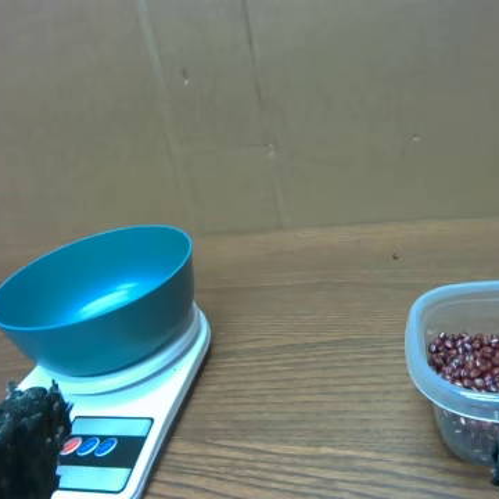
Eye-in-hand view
If the photo were rotated a quarter turn counterclockwise, would the blue bowl near (94, 300) end up nearer the bottom or top?
A. top
B. bottom
B
The white scale near (107, 444) would fall on which page of a book spread, right or left, if the image is printed as-is?
A. left
B. right
A
